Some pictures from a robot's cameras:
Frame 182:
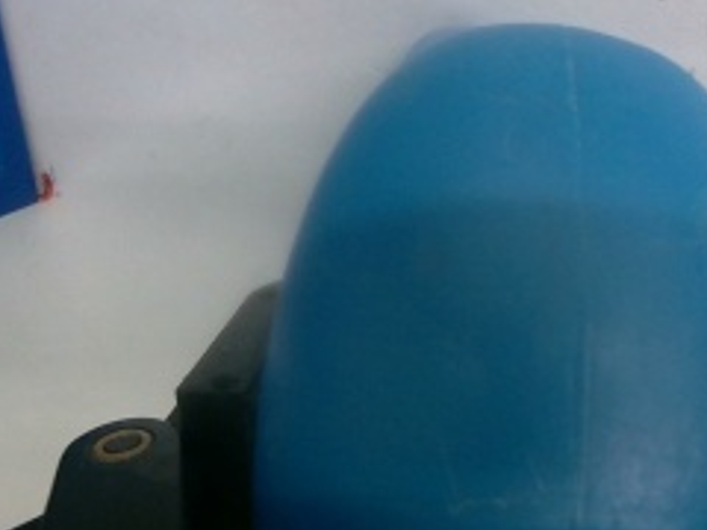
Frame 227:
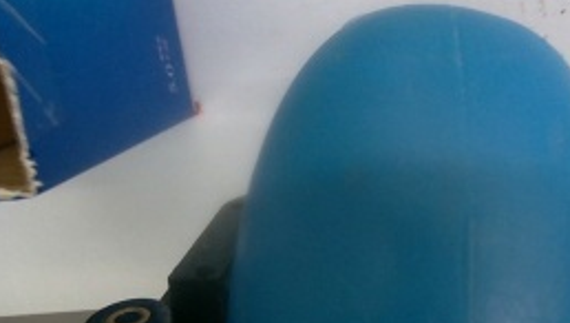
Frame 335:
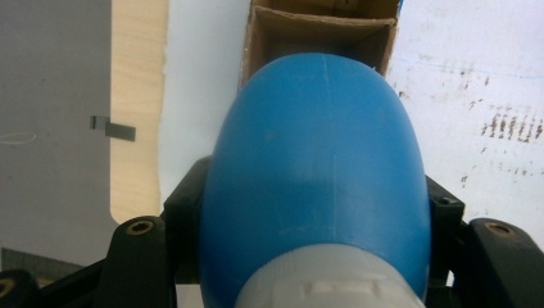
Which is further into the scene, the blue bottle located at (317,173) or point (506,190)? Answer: Point (506,190).
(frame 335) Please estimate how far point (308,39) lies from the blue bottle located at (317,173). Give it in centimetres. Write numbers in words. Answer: Twenty-four centimetres.
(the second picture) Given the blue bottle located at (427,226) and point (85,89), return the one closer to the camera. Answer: The blue bottle located at (427,226).
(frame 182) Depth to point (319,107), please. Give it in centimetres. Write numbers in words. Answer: Twenty-one centimetres.
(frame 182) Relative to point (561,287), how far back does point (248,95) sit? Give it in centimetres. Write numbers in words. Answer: Fourteen centimetres.
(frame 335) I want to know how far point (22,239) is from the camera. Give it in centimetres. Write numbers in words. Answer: One hundred eighteen centimetres.
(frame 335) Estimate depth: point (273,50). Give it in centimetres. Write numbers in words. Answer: Thirty-four centimetres.
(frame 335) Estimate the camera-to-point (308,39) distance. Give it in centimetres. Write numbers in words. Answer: Twenty-seven centimetres.
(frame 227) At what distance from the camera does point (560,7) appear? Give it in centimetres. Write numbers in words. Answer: Twenty-eight centimetres.
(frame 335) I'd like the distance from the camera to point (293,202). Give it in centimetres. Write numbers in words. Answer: Six centimetres.
